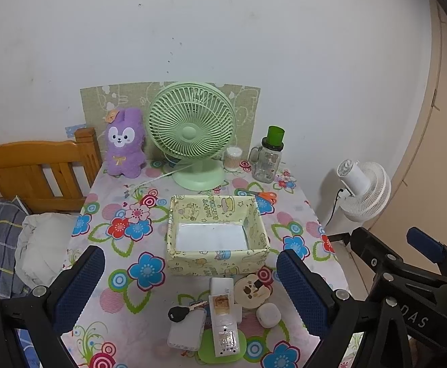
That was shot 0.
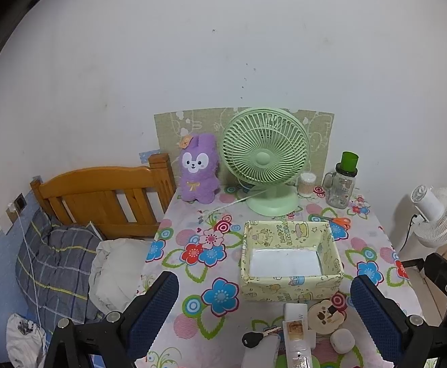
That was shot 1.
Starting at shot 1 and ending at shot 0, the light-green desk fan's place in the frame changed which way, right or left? left
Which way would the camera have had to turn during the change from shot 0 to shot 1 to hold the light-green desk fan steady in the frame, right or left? right
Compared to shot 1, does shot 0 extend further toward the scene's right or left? right
